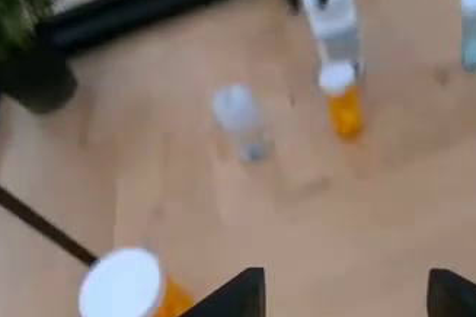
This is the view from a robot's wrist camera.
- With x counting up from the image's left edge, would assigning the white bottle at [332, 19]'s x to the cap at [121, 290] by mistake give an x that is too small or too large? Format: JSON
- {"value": "too large"}
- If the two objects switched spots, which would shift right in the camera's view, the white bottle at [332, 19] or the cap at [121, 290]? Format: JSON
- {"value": "the cap"}
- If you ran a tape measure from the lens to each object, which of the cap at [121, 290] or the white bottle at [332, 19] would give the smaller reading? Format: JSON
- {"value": "the cap"}
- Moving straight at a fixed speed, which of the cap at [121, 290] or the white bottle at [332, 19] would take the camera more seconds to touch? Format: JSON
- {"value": "the white bottle"}
